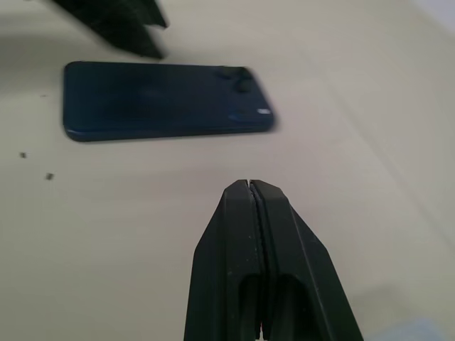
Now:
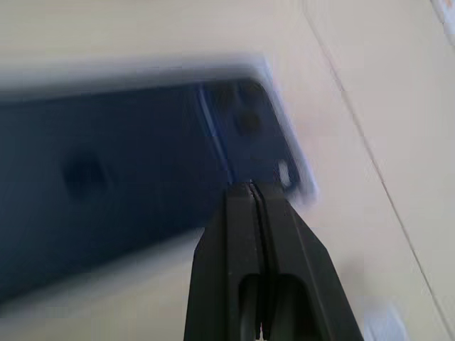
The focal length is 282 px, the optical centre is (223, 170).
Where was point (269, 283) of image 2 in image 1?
on the gripper
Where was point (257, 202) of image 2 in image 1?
on the gripper
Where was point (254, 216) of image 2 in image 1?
on the gripper
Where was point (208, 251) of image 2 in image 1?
on the gripper
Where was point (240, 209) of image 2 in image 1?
on the gripper
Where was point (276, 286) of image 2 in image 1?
on the gripper
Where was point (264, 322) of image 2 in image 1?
on the gripper
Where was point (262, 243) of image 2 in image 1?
on the gripper
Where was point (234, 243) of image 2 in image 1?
on the gripper
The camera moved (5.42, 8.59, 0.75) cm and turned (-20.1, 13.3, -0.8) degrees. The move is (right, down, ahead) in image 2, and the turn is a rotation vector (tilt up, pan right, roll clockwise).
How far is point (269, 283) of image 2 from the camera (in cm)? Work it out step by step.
Match in image 1: it moves with the camera, so can't triangulate
Depth by eye ≈ 6.0 cm
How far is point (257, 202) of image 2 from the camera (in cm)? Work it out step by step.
Match in image 1: it moves with the camera, so can't triangulate
Depth by eye ≈ 7.7 cm
